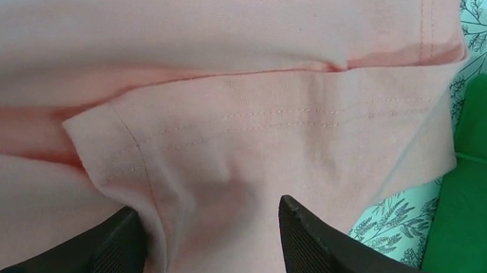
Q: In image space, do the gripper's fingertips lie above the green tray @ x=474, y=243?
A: yes
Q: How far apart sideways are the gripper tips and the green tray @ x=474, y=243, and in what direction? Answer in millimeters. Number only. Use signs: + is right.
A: +156
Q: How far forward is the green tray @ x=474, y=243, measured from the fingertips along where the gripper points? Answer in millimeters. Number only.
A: 23
